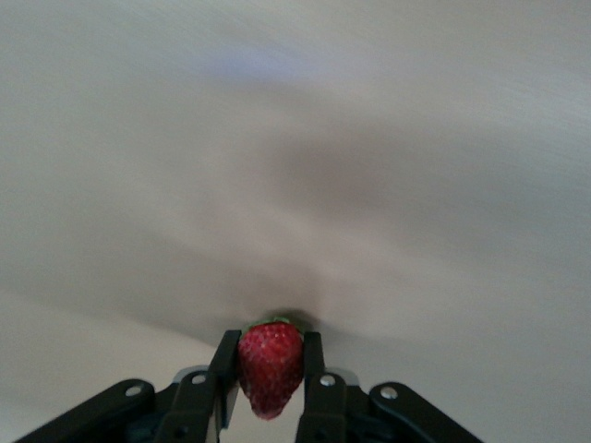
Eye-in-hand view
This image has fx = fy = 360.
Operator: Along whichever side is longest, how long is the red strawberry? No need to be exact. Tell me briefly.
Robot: Roughly 0.03m.
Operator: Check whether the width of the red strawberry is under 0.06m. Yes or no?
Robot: yes
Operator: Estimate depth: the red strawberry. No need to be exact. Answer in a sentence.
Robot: It's roughly 0.13m from the lens.
